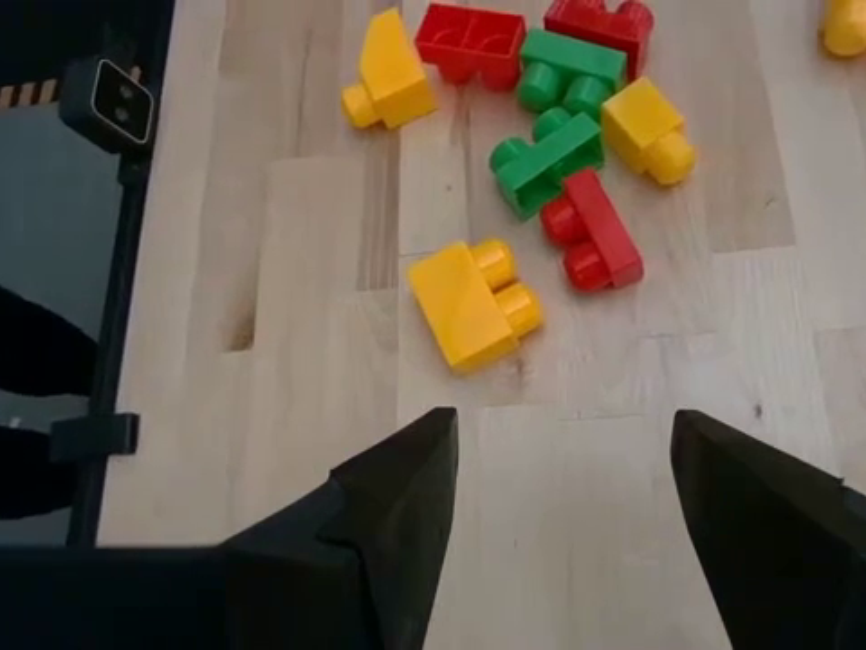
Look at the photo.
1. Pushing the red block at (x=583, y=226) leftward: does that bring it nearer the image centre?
yes
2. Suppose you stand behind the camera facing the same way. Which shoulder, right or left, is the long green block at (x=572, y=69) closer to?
right
